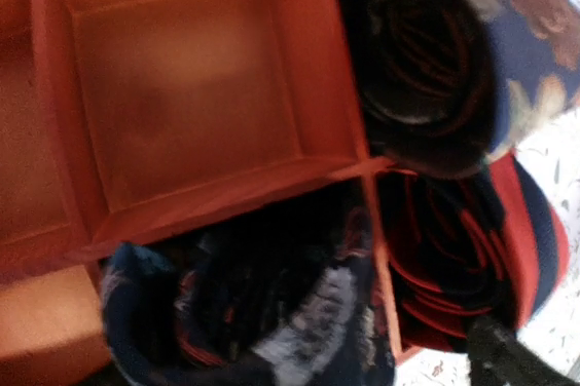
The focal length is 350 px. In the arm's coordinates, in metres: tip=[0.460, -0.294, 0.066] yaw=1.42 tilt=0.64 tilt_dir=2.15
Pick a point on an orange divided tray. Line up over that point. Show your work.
Orange divided tray: pixel (179, 97)
Going straight down, the gripper lands at: (260, 273)
Gap right in the image ≈ -0.033 m
Gap up in the image ≈ 0.075 m
Image right, in the arm's axes = (cos(yaw), sin(yaw)) = (cos(1.42), sin(1.42)) = (0.150, 0.989)
Image up, in the arm's axes = (-sin(yaw), cos(yaw)) = (-0.989, 0.150)
Move = gap right × image right + gap up × image up = -0.033 × (0.150, 0.989) + 0.075 × (-0.989, 0.150) = (-0.079, -0.021) m
Target = tip + move = (0.460, -0.294) + (-0.079, -0.021) = (0.381, -0.315) m
Length of the move = √((-0.079)² + (-0.021)²) = 0.082 m
Lined up already (within 0.02 m)? 0.082 ≥ 0.02, so no
